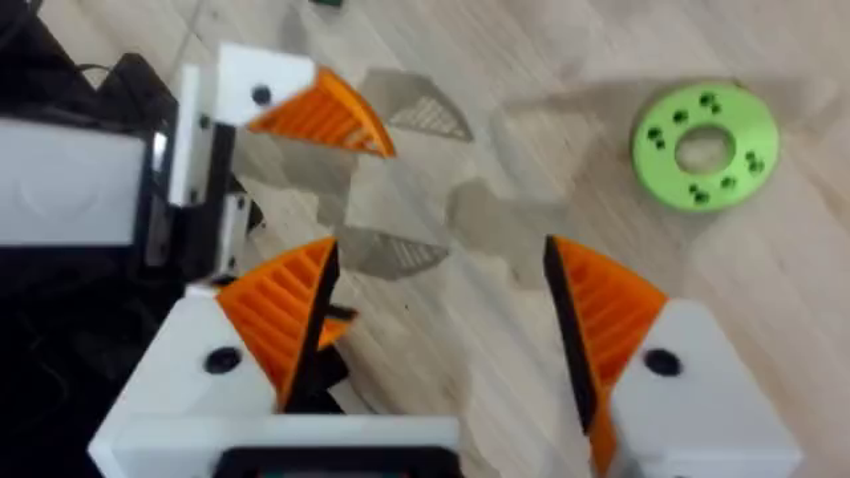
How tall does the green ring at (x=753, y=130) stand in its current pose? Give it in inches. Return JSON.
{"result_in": 0.8}
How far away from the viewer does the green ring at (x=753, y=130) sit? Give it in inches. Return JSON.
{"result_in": 12.8}
